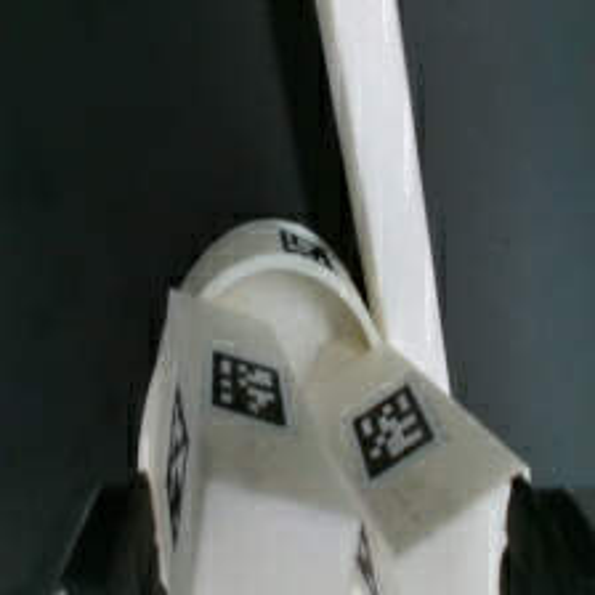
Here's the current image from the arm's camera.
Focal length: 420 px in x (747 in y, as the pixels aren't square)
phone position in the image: Not visible
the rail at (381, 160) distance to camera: 14.7 cm
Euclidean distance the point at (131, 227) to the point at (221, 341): 6.3 cm
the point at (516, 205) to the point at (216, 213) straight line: 13.4 cm
